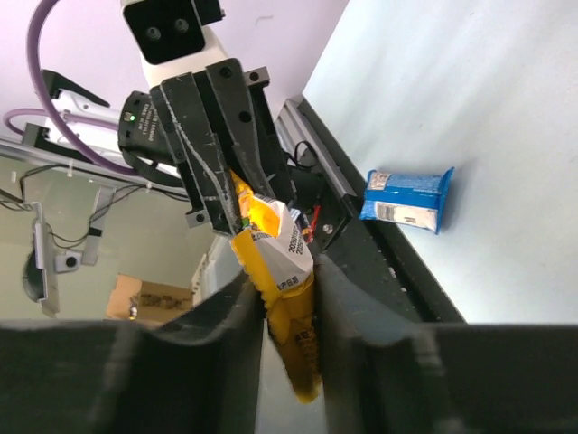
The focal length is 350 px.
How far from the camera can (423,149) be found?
15.29 inches

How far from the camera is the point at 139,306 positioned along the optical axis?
1.125 m

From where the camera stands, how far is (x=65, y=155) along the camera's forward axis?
1.535 feet

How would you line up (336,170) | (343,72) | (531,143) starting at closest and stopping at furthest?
(531,143) → (336,170) → (343,72)

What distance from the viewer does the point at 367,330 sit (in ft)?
0.233

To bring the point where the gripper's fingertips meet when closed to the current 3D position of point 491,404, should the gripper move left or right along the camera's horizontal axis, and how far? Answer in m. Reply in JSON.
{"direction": "right", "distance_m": 0.018}

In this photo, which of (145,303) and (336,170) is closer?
(336,170)

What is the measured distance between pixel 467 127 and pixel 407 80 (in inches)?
5.09

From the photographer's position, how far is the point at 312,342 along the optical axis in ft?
0.399

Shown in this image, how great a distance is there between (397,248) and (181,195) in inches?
23.71

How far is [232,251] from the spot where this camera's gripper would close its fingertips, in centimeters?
73.7

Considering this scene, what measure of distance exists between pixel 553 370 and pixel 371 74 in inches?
21.31

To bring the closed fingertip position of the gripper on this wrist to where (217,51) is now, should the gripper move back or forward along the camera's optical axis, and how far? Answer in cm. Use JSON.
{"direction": "forward", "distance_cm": 9.0}

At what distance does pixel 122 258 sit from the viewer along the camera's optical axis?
1243 millimetres

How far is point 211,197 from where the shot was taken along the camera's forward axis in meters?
0.233

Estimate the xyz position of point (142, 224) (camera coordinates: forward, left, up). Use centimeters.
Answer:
(122.5, 52.5, -1.9)

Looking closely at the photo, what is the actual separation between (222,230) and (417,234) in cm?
22.1

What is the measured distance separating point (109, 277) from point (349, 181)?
1092 mm

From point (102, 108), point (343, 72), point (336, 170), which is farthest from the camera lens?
point (343, 72)

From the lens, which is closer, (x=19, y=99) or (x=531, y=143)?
(x=531, y=143)

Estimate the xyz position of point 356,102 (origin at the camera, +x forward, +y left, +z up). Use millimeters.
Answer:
(535, -96, 177)

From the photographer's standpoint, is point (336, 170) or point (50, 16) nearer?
point (336, 170)

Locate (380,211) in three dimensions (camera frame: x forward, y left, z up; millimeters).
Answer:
(401, -99, 9)

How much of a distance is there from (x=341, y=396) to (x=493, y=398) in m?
0.046

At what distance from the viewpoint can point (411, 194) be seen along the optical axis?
0.360 m

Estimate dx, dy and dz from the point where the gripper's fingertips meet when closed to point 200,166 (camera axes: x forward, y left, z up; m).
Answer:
(0.077, 0.058, 0.050)

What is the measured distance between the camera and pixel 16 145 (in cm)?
69.5
